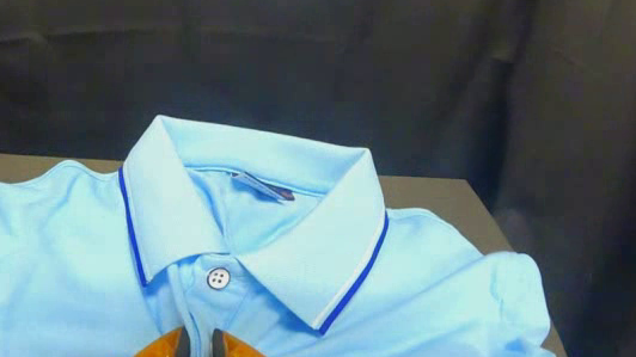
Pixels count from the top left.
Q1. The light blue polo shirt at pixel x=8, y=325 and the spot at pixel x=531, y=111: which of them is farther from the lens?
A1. spot at pixel x=531, y=111

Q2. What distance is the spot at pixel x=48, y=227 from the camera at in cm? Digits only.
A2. 17.8

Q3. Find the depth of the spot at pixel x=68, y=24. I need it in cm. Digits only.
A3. 57.7

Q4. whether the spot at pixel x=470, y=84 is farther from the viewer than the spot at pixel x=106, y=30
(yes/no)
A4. yes

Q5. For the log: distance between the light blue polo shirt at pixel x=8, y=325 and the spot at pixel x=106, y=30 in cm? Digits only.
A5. 69.5

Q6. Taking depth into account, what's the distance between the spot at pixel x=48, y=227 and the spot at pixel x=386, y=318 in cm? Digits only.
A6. 19.3

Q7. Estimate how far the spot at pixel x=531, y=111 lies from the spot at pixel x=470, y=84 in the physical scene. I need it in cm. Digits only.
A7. 17.8

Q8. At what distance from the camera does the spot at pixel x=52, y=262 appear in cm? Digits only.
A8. 16.2

